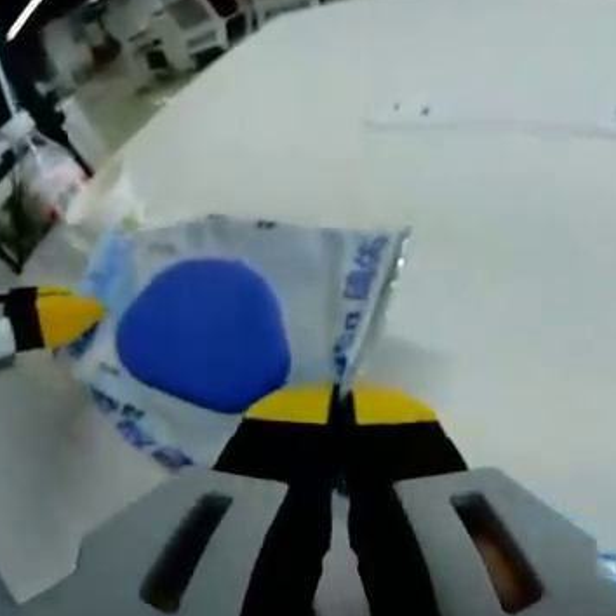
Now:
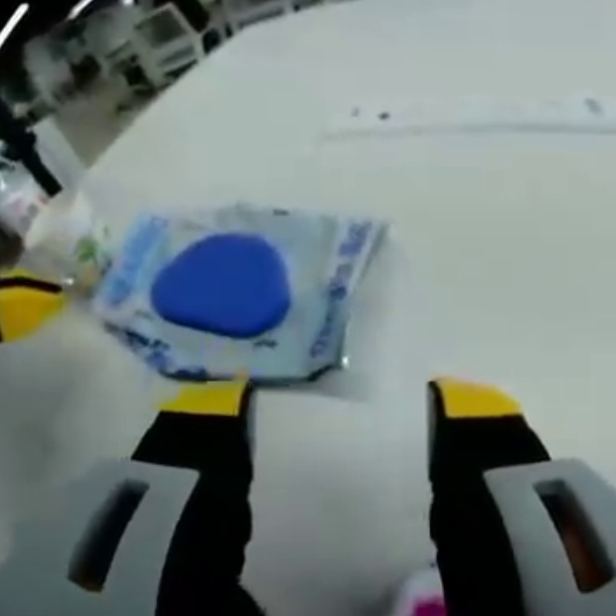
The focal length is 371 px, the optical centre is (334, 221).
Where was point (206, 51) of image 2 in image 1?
[229, 40]
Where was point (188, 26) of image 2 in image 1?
[213, 12]
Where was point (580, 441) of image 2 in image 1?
[598, 420]
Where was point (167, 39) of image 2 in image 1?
[192, 24]
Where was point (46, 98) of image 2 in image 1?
[65, 78]
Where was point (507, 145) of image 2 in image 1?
[537, 148]
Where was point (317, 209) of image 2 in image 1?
[359, 199]
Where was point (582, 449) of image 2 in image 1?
[599, 428]
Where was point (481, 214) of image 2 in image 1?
[513, 212]
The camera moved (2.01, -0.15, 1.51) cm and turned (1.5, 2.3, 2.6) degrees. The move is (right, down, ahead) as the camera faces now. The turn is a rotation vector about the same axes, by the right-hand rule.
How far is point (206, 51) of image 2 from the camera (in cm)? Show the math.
Same point in image 1: (229, 40)
Lens distortion: too large to triangulate
Depth by eye ≈ 240.3 cm
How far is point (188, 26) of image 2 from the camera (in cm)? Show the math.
Same point in image 1: (213, 12)
Lens distortion: too large to triangulate
Depth by eye ≈ 220.0 cm
